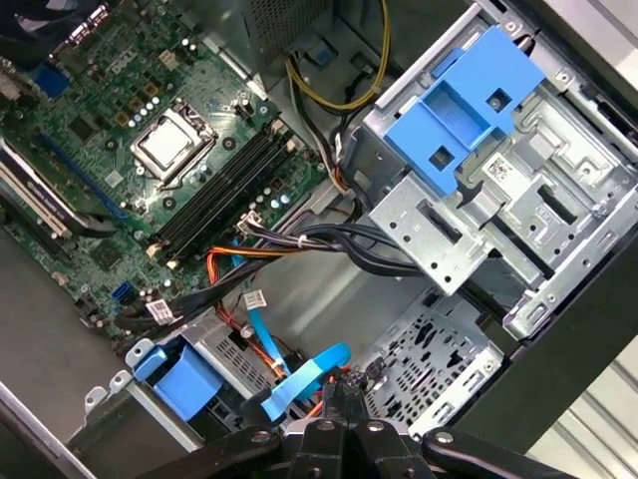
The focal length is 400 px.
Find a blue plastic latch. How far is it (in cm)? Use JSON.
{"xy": [469, 105], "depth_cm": 20.0}
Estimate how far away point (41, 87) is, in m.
0.347
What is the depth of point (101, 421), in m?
0.261
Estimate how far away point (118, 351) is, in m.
0.306
